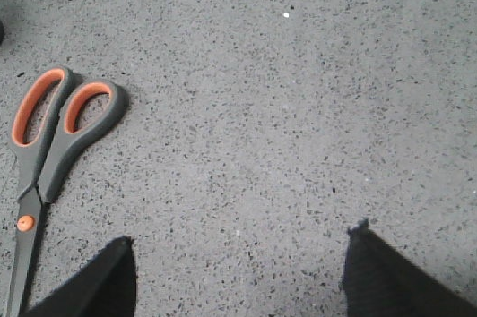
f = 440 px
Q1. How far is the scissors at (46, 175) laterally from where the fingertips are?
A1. The left-right offset of the scissors at (46, 175) with respect to the end effector is 12.4 cm left.

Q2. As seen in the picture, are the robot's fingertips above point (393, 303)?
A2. Yes.

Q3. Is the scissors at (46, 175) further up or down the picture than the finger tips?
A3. The scissors at (46, 175) is further up in the picture.

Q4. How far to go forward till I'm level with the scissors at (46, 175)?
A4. Looking down the gripper's axis, the fingertips are behind the scissors at (46, 175) by 16.2 cm.

